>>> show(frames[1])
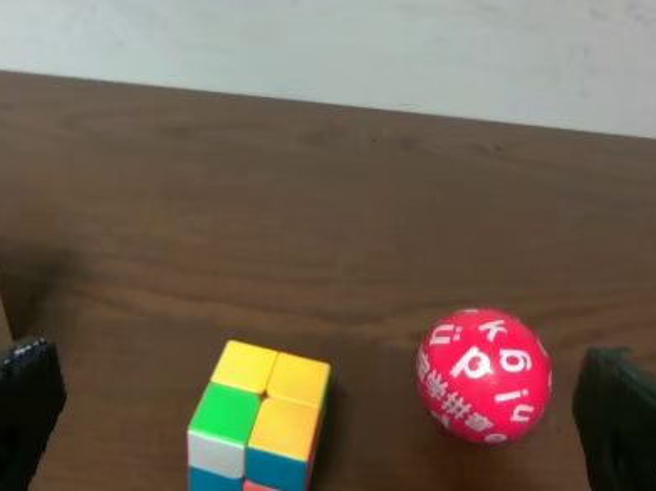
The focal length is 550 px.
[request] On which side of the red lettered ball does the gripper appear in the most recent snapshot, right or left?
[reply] Left.
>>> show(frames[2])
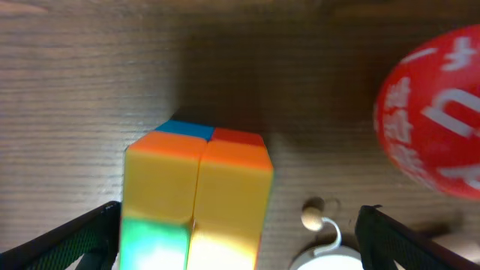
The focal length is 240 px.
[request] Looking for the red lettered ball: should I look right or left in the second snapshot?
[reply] Right.
